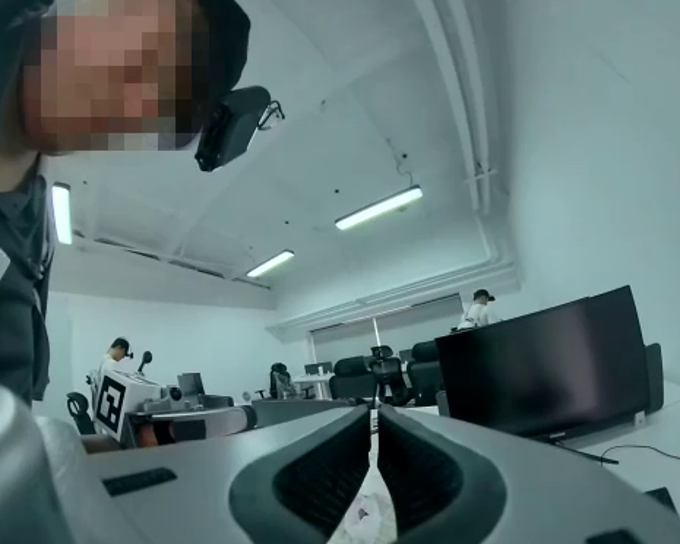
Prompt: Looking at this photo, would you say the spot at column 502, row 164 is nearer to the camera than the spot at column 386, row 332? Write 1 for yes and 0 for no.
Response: 1

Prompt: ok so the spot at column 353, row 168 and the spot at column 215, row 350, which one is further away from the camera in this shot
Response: spot at column 215, row 350

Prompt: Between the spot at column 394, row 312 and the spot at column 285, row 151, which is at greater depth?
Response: spot at column 394, row 312

